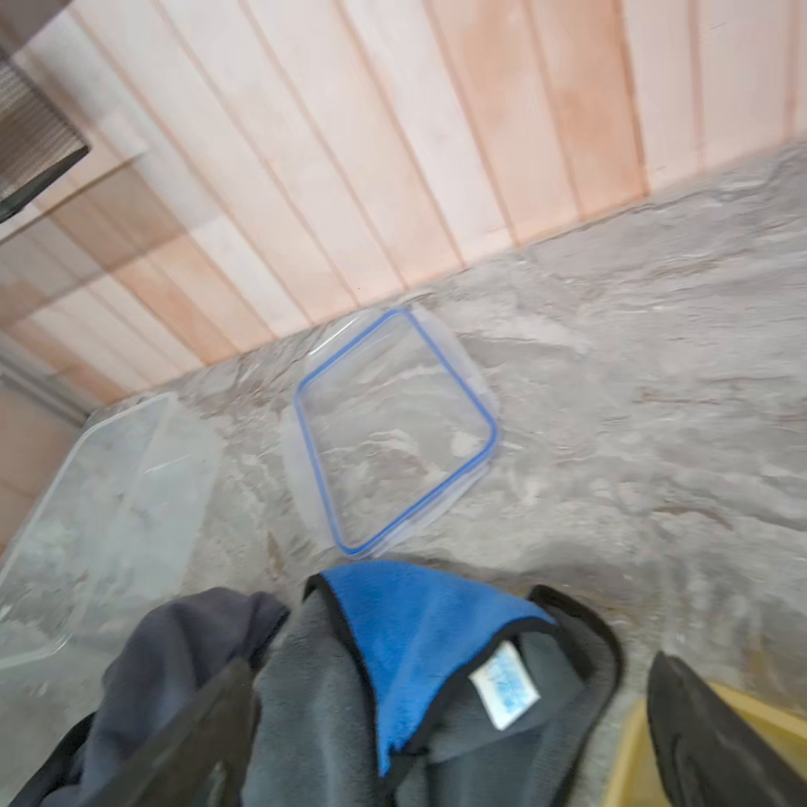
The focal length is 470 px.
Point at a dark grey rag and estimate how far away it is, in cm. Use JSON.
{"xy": [214, 626], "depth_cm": 31.4}
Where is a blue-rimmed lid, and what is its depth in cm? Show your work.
Position in the image: (393, 407)
Opposite edges: (316, 485), (474, 365)
Apparent size = sqrt((474 - 316)**2 + (485 - 365)**2) = 198 px
True size ~ 17.6 cm
Depth = focal length * true size / apparent size = 470 * 17.6 / 198 = 41.8 cm
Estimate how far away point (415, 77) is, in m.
0.430
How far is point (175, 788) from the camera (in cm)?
6.8
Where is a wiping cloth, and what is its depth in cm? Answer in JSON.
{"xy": [388, 759], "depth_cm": 24.1}
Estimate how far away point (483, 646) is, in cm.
23.7
